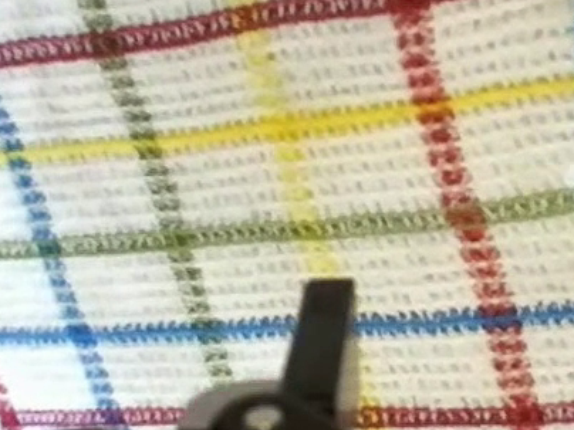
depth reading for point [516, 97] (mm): 230
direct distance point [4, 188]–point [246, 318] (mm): 78
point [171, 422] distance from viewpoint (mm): 323
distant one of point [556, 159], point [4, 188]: point [4, 188]
